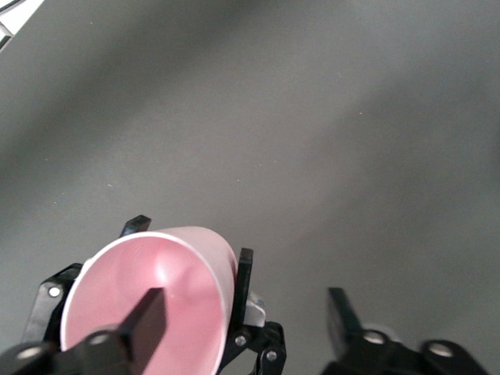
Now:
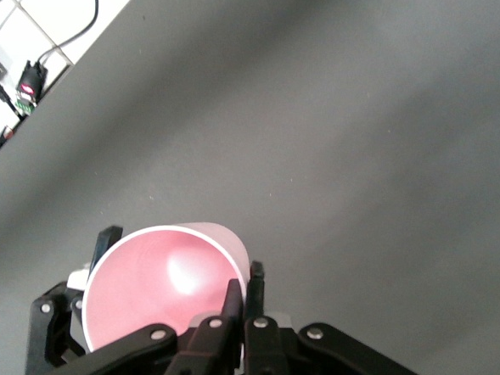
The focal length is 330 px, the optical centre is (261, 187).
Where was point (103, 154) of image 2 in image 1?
[53, 138]
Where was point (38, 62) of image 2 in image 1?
out of view
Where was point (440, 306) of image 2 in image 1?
[411, 292]
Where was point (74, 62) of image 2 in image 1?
[14, 33]
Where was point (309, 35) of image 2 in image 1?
[278, 8]
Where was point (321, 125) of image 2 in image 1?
[291, 106]
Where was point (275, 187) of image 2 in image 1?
[243, 173]
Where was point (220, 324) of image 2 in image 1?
on the gripper
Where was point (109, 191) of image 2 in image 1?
[62, 179]
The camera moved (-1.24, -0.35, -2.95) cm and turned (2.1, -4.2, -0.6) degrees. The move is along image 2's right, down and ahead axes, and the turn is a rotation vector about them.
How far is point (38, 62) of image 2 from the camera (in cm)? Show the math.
In image 1: out of view, so can't triangulate
Estimated depth: about 53.9 cm
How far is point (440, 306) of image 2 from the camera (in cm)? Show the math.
In image 1: (411, 292)
Lens distortion: small
Corrected for the turn = (411, 292) rotated by (-2.1, 4.2, 0.6) degrees = (442, 312)
Shift in y = 312 - 306 = 6 px, too small to triangulate
Estimated depth: about 54.9 cm
